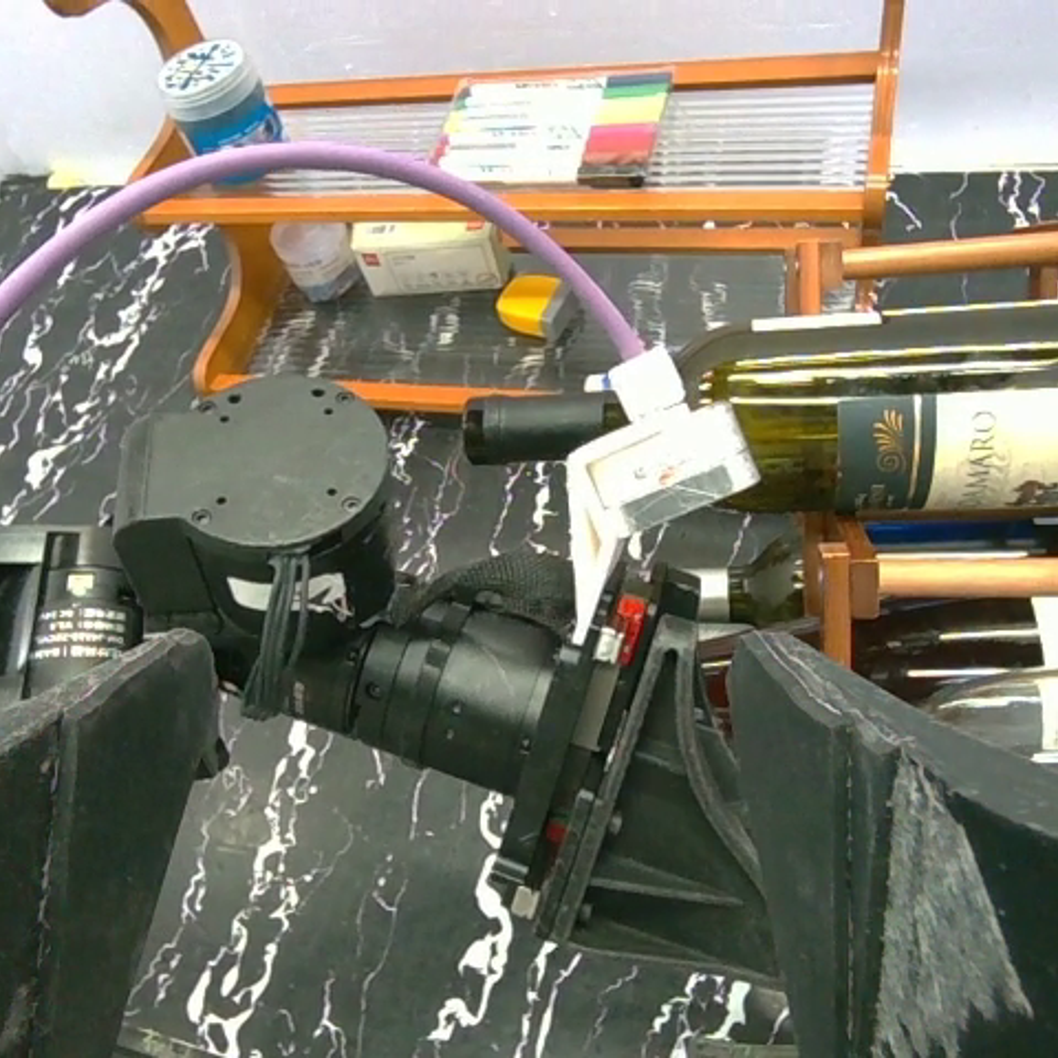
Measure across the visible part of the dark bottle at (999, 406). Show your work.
Actual size ≈ 7.0 cm
Edges: (994, 307), (1005, 507)
Apparent size = √((1005 − 994)² + (507 − 307)²) = 200 px
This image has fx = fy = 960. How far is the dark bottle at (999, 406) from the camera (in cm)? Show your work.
Distance = focal length × actual size ÷ apparent size = 960 × 7.0 ÷ 200 = 33.6 cm
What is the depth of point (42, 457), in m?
0.78
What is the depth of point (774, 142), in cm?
56.3
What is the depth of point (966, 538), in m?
0.36
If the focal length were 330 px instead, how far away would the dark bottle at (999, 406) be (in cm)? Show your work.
Distance = focal length × actual size ÷ apparent size = 330 × 7.0 ÷ 200 = 11.6 cm
